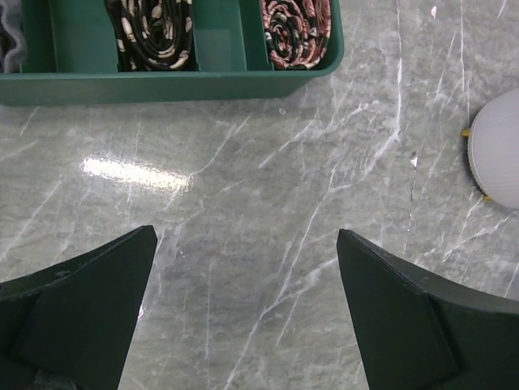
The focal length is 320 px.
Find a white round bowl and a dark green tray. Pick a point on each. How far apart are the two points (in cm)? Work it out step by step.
White round bowl: pixel (499, 158), depth ≈ 35.0 cm
Dark green tray: pixel (178, 77), depth ≈ 23.3 cm
Difference in the image plane ≈ 33.0 cm
Depth difference = 35.0 - 23.3 = 11.7 cm
Straight-line distance = √(difference in the image plane² + depth difference²) = √(33.0² + 11.7²) = 35.0 cm
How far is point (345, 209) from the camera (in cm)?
35.7
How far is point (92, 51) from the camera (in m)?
0.29
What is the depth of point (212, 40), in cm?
32.3
